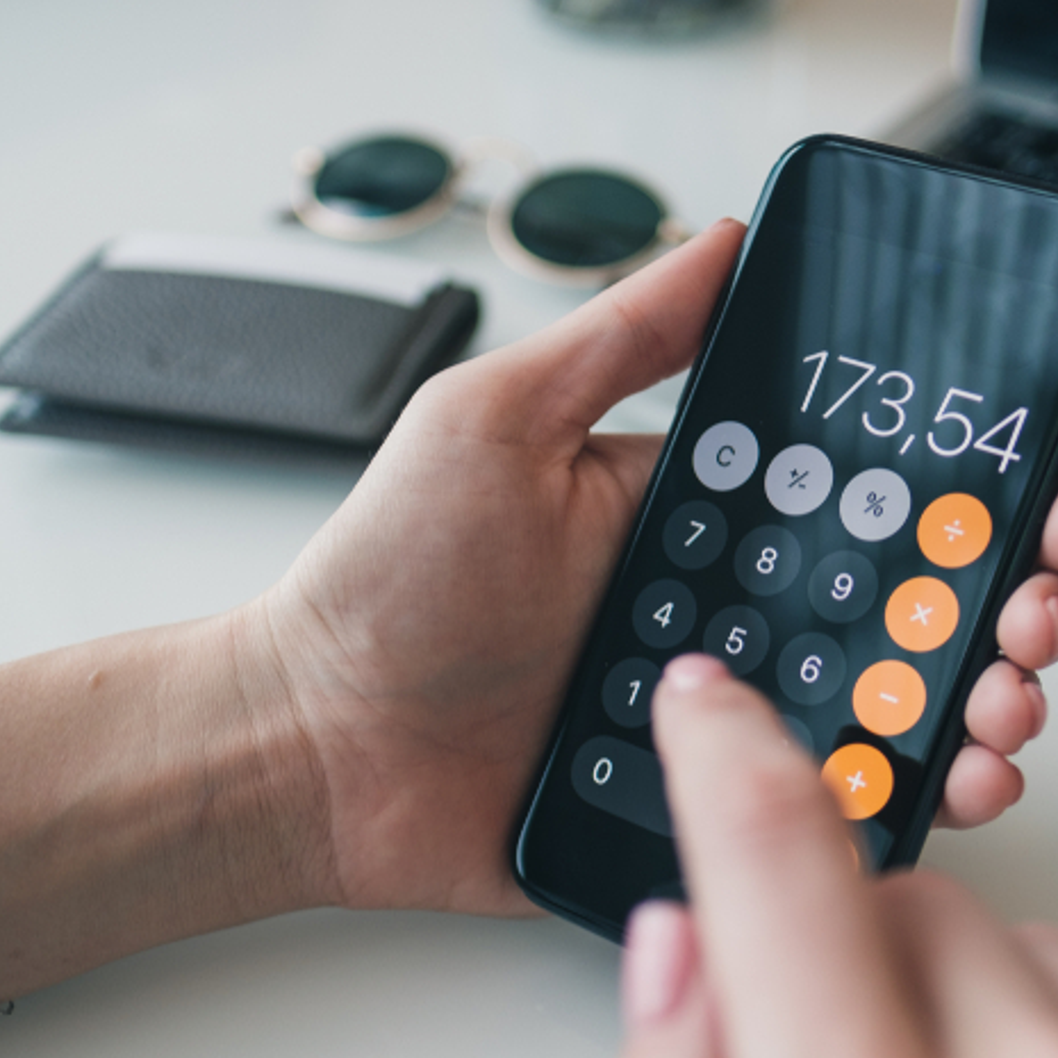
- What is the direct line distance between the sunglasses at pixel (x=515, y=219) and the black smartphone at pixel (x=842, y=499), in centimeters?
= 18.3
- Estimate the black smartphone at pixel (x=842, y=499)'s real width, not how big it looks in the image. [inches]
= 2.5
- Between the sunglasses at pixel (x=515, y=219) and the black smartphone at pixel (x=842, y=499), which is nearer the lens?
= black smartphone
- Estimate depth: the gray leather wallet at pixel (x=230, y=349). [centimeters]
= 34.9
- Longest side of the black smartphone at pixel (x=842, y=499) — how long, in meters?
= 0.147
